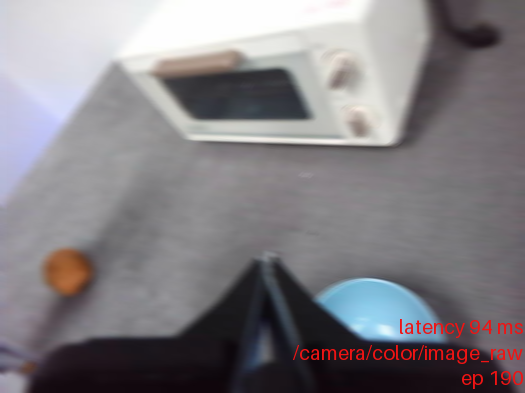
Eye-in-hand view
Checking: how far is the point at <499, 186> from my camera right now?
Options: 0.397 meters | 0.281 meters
0.397 meters
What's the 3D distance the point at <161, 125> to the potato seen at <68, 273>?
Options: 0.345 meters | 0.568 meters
0.345 meters
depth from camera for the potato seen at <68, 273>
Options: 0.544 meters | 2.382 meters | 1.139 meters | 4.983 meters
0.544 meters
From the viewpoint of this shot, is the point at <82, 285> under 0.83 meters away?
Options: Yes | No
Yes
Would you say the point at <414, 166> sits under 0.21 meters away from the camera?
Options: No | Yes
No
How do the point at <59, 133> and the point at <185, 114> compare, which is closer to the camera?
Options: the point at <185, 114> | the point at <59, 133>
the point at <185, 114>
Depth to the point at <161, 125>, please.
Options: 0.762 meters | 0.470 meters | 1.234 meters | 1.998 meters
0.762 meters
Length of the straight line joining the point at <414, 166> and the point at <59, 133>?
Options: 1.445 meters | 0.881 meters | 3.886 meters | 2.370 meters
0.881 meters
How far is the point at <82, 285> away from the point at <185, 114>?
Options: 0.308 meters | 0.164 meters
0.308 meters
